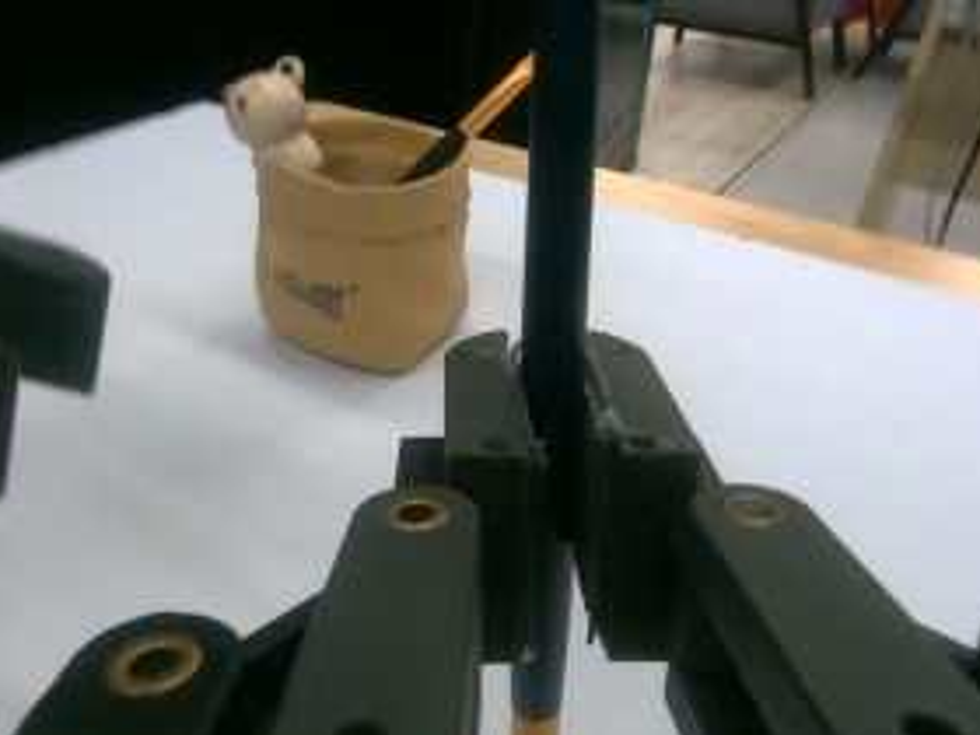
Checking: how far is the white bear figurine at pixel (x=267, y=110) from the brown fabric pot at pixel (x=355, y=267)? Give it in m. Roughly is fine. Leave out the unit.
0.06
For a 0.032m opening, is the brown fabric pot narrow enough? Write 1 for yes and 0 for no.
0
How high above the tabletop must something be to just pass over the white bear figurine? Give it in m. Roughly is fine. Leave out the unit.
0.10
